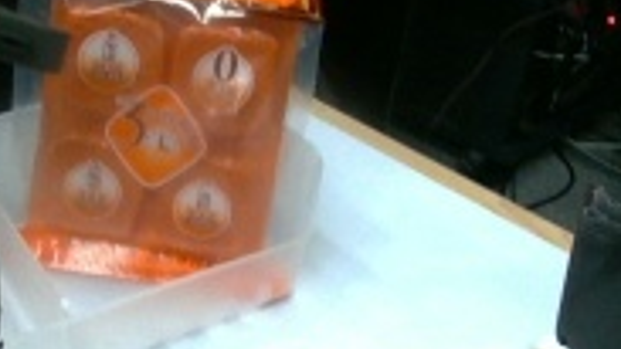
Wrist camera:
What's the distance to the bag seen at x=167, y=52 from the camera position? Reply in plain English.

The camera is 42.1 cm from the bag seen at x=167, y=52.

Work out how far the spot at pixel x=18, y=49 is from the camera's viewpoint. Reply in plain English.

Depth: 34.4 cm.

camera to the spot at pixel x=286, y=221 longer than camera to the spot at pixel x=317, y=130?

no

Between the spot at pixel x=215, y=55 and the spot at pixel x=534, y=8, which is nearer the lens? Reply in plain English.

It looks like the spot at pixel x=215, y=55 is nearer.

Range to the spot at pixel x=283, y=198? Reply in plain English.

The camera is 45.9 cm from the spot at pixel x=283, y=198.

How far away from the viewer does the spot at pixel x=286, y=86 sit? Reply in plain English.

The depth is 43.8 cm.

